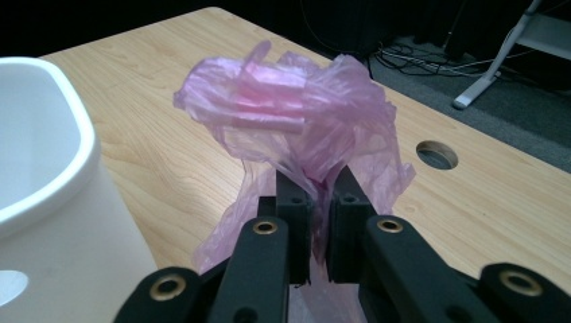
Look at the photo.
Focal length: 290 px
<question>depth check: the spot at pixel (527,104) vs the spot at pixel (143,202), which is farther
(A) the spot at pixel (527,104)
(B) the spot at pixel (143,202)</question>
<answer>(A) the spot at pixel (527,104)</answer>
<question>In three-dimensional space, how far apart are the spot at pixel (148,133) and the spot at pixel (159,194)?
(A) 97mm
(B) 55mm</question>
<answer>(A) 97mm</answer>
<question>Distance from the spot at pixel (84,234) to the spot at pixel (104,20)?
(A) 891mm
(B) 1289mm</question>
<answer>(B) 1289mm</answer>
<question>Is the spot at pixel (104,20) more in the foreground than the spot at pixel (84,234)?
(A) Yes
(B) No</question>
<answer>(B) No</answer>
<question>How far does the camera sit from the spot at pixel (148,133)?
(A) 150mm
(B) 356mm
(C) 231mm
(D) 97mm</question>
<answer>(B) 356mm</answer>
<question>Which sits closer to the camera, the spot at pixel (306,32) or the spot at pixel (159,194), in this frame?
(A) the spot at pixel (306,32)
(B) the spot at pixel (159,194)</question>
<answer>(B) the spot at pixel (159,194)</answer>
<question>Judging from the image, how far is the spot at pixel (143,202) from the spot at pixel (527,104)?
(A) 3512mm
(B) 1984mm</question>
<answer>(B) 1984mm</answer>
